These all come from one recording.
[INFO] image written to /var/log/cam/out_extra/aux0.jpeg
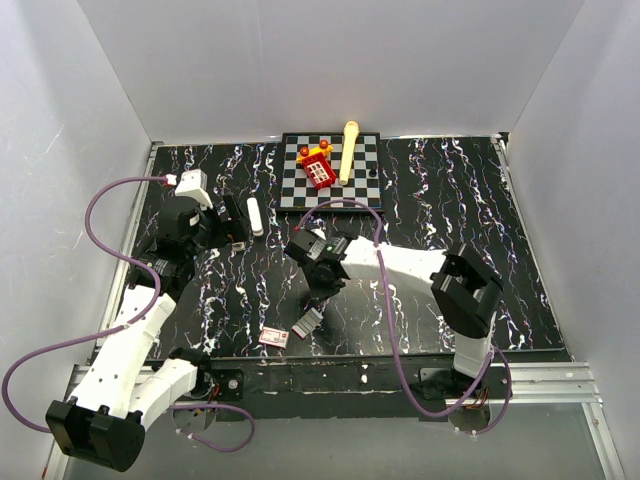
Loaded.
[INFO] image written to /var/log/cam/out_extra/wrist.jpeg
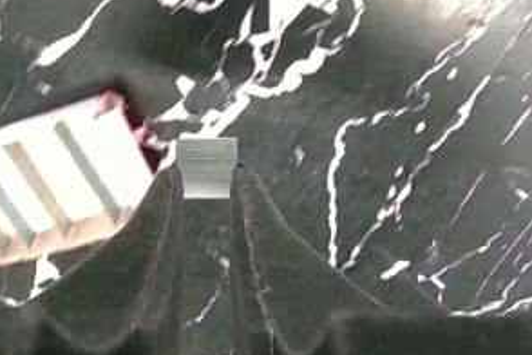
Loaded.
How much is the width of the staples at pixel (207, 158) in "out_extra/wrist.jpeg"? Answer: about 12 mm
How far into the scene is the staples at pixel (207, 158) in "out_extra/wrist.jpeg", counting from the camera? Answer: about 148 mm
